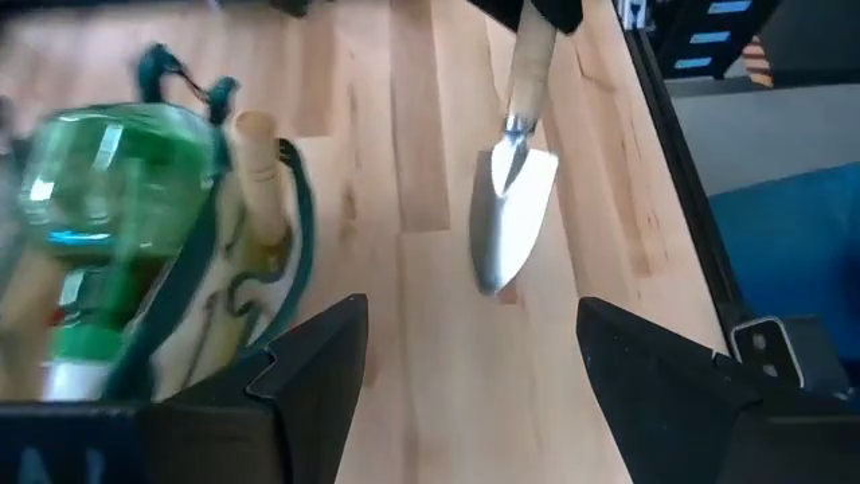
Suppose the right side of the image were blacked out. Would the part of the gardening bag near 243,284 be hidden?
Answer: No
If the arm reached for the image centre instead of the gardening bag near 243,284, which way would it need to shift to reach the gardening bag near 243,284, left or right?
Answer: Left
If this photo were flipped top-to-bottom, would the green spray bottle near 94,217 be to the left or right of the trowel near 513,202?
Answer: Left
If someone meant to list the green spray bottle near 94,217 and the trowel near 513,202 from right to left but mistakenly went left to right, which would they name first, the trowel near 513,202 or the green spray bottle near 94,217?
Answer: The green spray bottle
